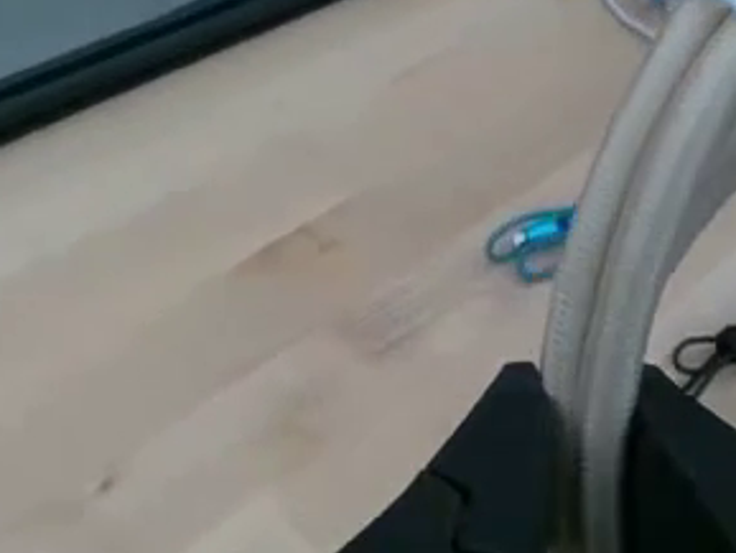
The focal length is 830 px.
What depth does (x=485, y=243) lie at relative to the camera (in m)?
0.410

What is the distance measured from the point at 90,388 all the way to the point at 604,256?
30.8 cm

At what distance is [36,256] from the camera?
38.6 cm

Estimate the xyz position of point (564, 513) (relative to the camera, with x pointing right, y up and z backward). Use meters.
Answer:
(0.022, -0.027, -0.091)

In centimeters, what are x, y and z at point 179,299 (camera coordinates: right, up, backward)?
(-8.1, -1.0, -38.2)

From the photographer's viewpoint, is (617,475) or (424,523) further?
(617,475)

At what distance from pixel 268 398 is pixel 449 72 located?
0.212 meters

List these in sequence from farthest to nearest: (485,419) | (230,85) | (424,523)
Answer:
(230,85) → (485,419) → (424,523)

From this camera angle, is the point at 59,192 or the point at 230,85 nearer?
the point at 59,192

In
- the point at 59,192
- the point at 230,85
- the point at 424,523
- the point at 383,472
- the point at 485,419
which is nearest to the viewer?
the point at 424,523

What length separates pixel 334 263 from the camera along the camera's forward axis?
397mm

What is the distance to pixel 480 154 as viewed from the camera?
43.6 centimetres

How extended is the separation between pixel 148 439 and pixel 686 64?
0.307 m

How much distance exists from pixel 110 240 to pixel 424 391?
0.156 metres

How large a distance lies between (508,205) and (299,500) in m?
0.180

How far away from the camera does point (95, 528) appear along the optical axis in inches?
13.18

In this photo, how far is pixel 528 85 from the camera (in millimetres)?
462

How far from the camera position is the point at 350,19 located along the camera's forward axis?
1.547ft

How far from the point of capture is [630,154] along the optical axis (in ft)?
0.286

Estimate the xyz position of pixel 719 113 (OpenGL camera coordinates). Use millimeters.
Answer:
(37, 17, -82)

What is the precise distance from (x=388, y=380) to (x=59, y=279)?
0.489ft

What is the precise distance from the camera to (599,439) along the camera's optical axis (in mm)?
88
